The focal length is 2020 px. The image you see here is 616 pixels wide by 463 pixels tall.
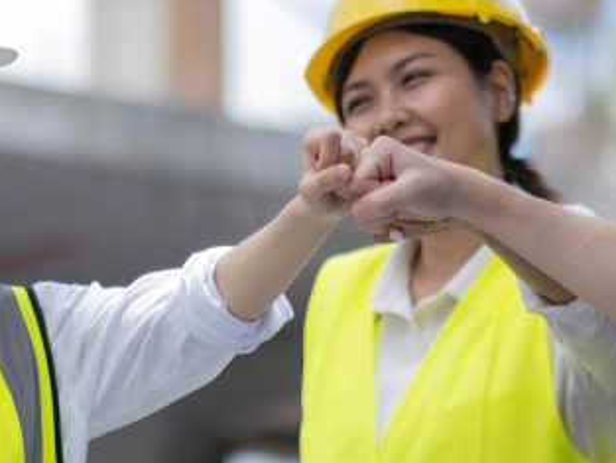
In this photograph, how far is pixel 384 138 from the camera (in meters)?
3.46

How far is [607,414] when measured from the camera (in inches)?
152

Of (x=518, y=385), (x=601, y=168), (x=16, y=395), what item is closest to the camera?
(x=16, y=395)

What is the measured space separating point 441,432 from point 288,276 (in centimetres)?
65

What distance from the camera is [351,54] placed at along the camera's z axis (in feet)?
14.2

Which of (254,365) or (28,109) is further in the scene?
(254,365)

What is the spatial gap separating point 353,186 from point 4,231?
22.4ft

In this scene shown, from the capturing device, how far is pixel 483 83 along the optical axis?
4201 millimetres

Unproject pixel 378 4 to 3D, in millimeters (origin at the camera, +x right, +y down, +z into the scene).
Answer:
(147, -470, 4184)

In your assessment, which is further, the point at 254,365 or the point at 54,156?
the point at 254,365

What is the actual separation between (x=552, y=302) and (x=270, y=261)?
0.51 metres

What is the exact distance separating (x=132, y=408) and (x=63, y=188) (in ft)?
19.6

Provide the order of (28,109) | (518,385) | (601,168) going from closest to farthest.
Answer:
(518,385)
(28,109)
(601,168)

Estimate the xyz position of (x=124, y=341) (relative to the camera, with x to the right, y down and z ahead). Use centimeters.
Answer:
(-31, 19, 343)

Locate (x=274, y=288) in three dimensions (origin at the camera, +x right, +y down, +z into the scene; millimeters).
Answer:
(-56, 95, 3383)

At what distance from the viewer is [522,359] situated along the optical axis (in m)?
3.91

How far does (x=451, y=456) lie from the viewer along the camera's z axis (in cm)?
387

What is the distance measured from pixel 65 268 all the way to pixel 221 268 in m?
7.41

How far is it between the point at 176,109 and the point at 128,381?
600 centimetres

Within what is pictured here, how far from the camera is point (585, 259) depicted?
3180 mm

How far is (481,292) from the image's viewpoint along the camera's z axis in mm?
4039

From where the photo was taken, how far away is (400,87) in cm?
415

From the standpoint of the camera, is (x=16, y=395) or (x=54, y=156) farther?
(x=54, y=156)
